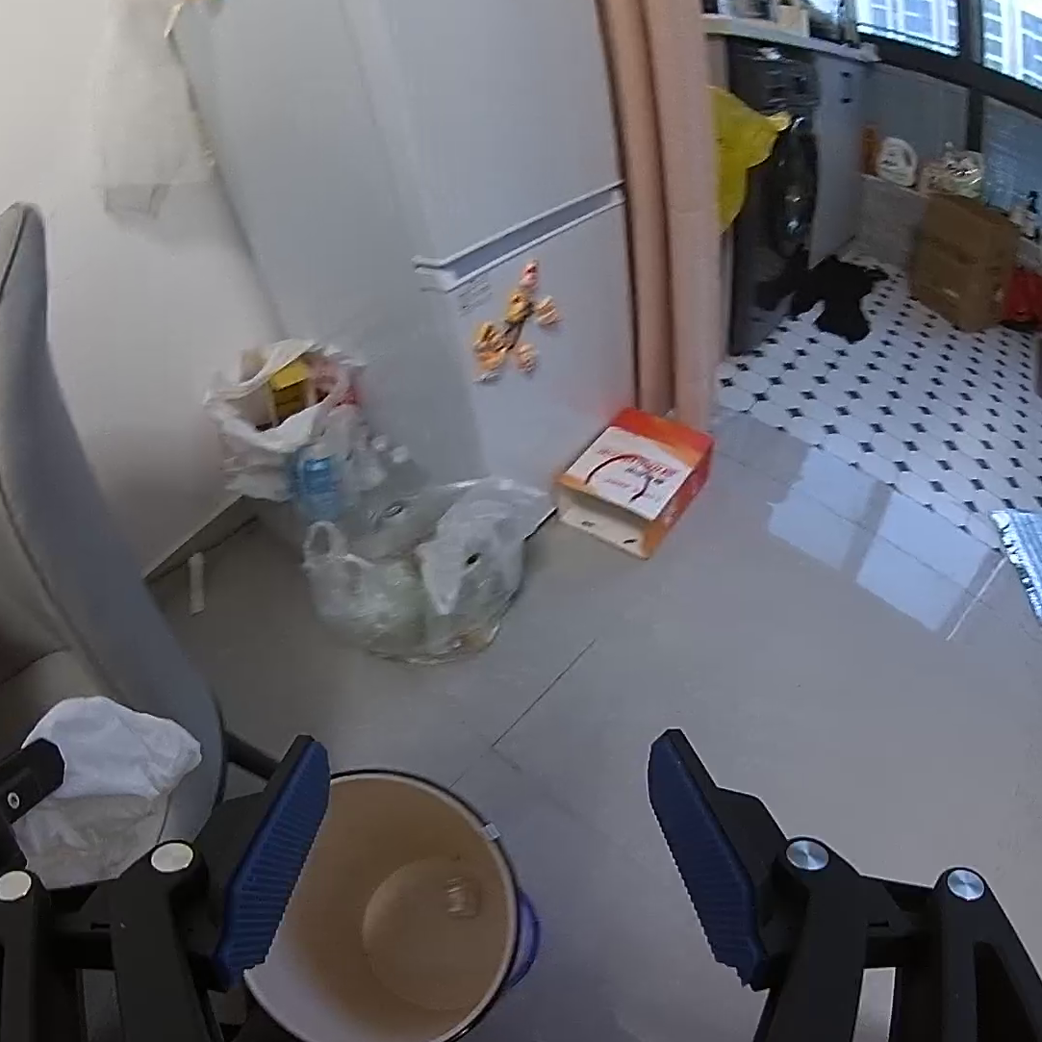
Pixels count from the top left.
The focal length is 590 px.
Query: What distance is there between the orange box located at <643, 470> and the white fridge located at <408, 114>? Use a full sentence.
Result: Measured in 3D, the distance from the orange box located at <643, 470> to the white fridge located at <408, 114> is 741 millimeters.
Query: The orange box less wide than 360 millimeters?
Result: Yes.
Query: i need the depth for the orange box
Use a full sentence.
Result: In this image, the depth of the orange box is roughly 1061 millimeters.
